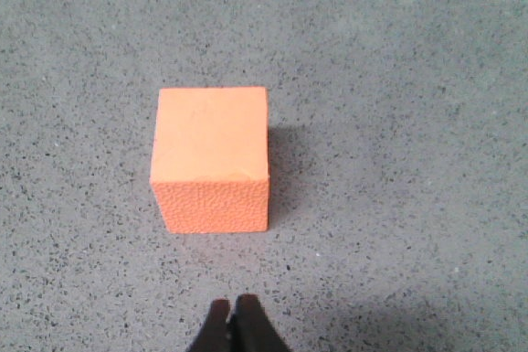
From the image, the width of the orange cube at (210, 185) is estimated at 59 mm.
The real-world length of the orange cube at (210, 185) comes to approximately 85 mm.
